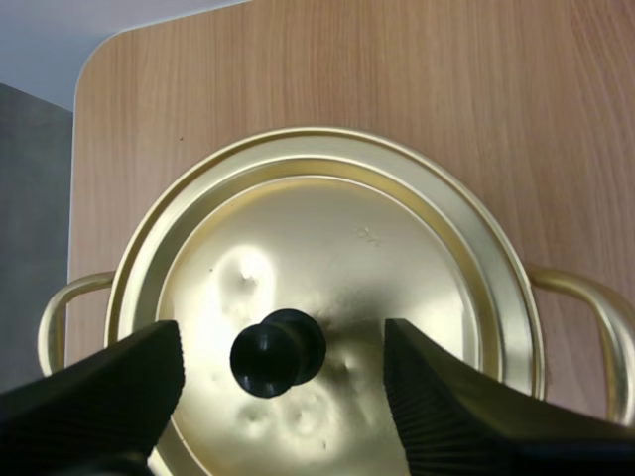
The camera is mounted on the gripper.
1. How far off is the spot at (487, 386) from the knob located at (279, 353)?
0.060 meters
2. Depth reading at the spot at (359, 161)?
0.147 meters
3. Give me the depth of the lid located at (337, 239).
0.151 meters
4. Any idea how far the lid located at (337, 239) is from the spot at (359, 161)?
0.031 meters
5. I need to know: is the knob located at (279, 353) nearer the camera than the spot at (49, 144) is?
Yes
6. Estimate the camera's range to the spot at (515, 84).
0.203 meters
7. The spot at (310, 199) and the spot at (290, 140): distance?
0.024 meters
